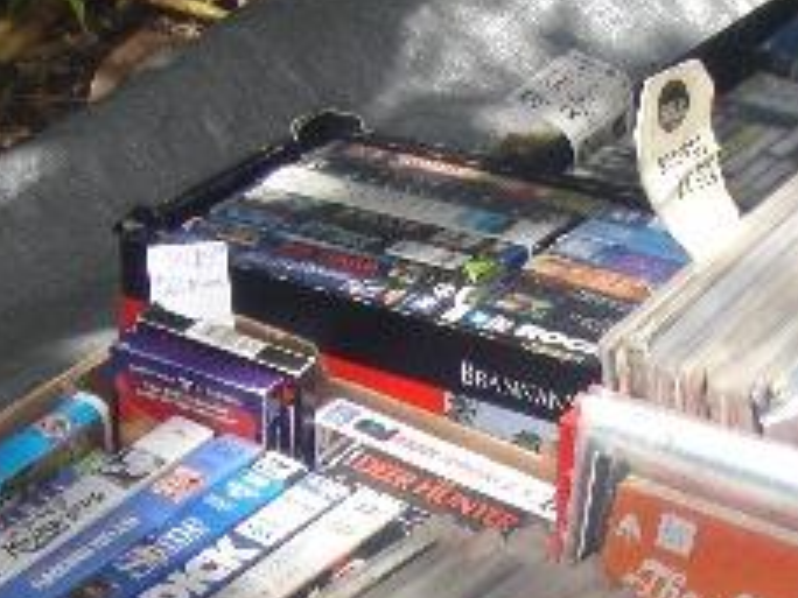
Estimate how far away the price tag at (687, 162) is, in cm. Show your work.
Edges: (662, 68), (703, 264)
True size ~ 18.1 cm
Apparent size = sqrt((703 - 662)**2 + (264 - 68)**2) = 200 px
Focal length ~ 2720 px
Distance = focal length * true size / apparent size = 2720 * 18.1 / 200 = 246.2 cm
